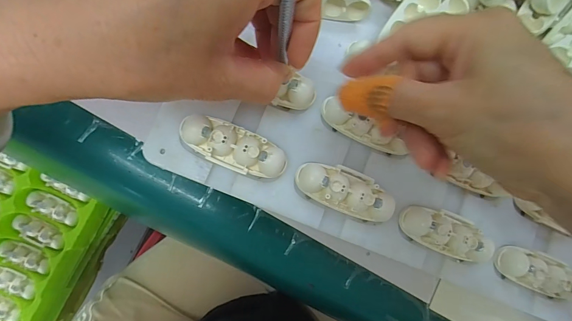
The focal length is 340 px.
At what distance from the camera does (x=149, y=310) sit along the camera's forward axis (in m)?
0.341

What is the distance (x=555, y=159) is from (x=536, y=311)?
17.3 cm

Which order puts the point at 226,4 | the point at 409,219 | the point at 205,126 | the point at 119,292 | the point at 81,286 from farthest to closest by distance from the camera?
the point at 81,286, the point at 119,292, the point at 409,219, the point at 205,126, the point at 226,4

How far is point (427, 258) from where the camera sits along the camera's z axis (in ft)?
0.724

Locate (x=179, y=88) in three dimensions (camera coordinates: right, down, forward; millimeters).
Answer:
(-42, -28, 134)

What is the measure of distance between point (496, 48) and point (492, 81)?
14 mm

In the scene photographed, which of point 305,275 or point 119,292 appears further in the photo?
point 119,292

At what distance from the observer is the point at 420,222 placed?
210 mm

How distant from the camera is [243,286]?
0.365m

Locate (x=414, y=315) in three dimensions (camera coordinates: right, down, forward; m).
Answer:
(0.089, 0.109, 0.237)

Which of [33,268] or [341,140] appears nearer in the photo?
[341,140]

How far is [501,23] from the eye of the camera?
142 mm

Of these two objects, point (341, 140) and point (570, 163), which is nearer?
point (570, 163)

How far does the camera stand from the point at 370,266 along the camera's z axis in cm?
23.3

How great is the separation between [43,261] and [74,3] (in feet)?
1.285

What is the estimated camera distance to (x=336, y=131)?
21.9 centimetres

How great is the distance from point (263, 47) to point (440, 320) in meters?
0.219

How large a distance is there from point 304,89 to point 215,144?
61 millimetres

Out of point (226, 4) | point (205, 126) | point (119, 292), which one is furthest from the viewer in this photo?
point (119, 292)

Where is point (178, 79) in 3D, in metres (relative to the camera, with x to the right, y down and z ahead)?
(-0.041, -0.031, 0.131)

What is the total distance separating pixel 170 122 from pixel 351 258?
0.483ft

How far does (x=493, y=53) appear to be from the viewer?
0.448 feet

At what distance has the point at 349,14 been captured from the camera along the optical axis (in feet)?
0.772
